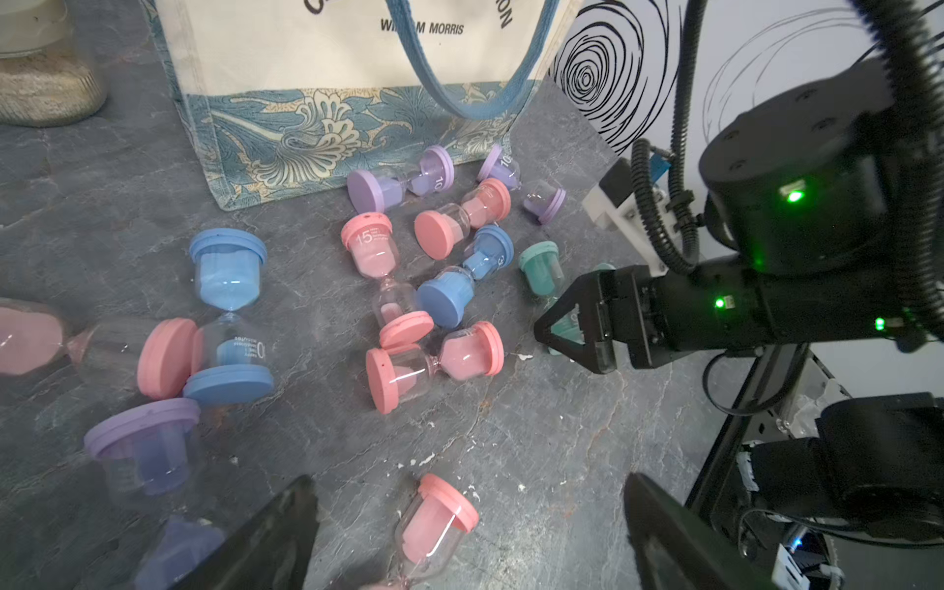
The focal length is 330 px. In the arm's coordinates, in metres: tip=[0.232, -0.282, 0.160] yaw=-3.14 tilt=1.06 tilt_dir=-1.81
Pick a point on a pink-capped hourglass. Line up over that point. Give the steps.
Pink-capped hourglass: pixel (439, 515)
Going straight down, the gripper lands at: (375, 499)
Offset right in the image ≈ 0.034 m
Offset up in the image ≈ -0.008 m
Image right, in the arm's axes = (cos(yaw), sin(yaw)) = (cos(-3.14), sin(-3.14)) = (-1.000, -0.002)
Image up, in the arm's axes = (-sin(yaw), cos(yaw)) = (0.002, -1.000)
Move = offset right * image right + offset up * image up = 0.034 * (-1.000, -0.002) + (-0.008) * (0.002, -1.000) = (-0.034, 0.008) m
Target = tip + move = (0.232, -0.282) + (-0.034, 0.008) = (0.198, -0.274) m
Length of the move = sqrt((-0.034)^2 + 0.008^2) = 0.035 m
Already lined up (within 0.02 m)? 0.035 >= 0.02, so no
